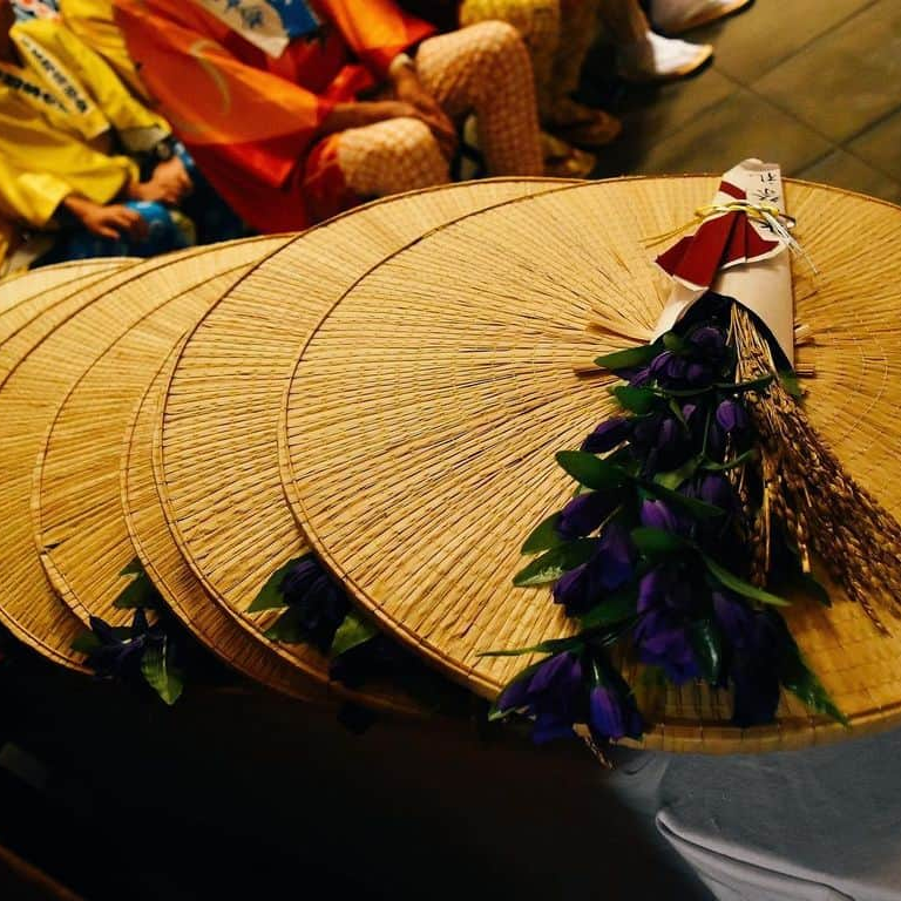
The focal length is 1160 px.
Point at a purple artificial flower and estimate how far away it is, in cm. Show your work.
Position in the image: (314, 601)
Opposite edges: (298, 560), (331, 642)
Apparent span = sqrt((331 - 298)^2 + (642 - 560)^2) = 88 px
Actual span: about 5.2 cm
Distance from the camera = focal length * actual span / apparent span = 1160 * 5.2 / 88 = 68.5 cm
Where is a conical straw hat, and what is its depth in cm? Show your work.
Position in the image: (253, 388)
Opposite edges: (188, 563), (374, 202)
Apparent span = sqrt((374 - 188)^2 + (563 - 202)^2) = 406 px
Actual span: about 28.4 cm
Distance from the camera = focal length * actual span / apparent span = 1160 * 28.4 / 406 = 81.1 cm
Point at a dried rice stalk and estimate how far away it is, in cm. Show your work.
Position in the image: (821, 498)
Opposite edges: (731, 311), (898, 615)
Apparent span = sqrt((898 - 731)^2 + (615 - 311)^2) = 347 px
Actual span: about 19.6 cm
Distance from the camera = focal length * actual span / apparent span = 1160 * 19.6 / 347 = 65.5 cm
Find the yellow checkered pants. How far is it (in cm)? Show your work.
Position in the image: (461, 93)
Opposite edges: (350, 187), (529, 62)
Apparent span = sqrt((529 - 350)^2 + (187 - 62)^2) = 218 px
Actual span: about 29.3 cm
Distance from the camera = focal length * actual span / apparent span = 1160 * 29.3 / 218 = 155.9 cm
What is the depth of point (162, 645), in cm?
77.2
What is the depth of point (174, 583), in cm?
77.1
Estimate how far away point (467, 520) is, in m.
0.70
